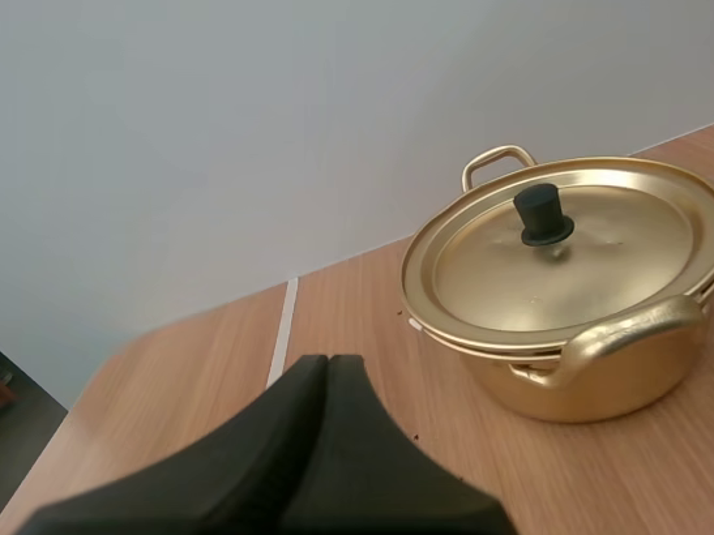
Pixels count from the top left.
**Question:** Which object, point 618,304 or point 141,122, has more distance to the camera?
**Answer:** point 141,122

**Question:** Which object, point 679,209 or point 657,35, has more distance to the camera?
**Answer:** point 657,35

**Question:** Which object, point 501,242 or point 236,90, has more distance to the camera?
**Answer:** point 236,90

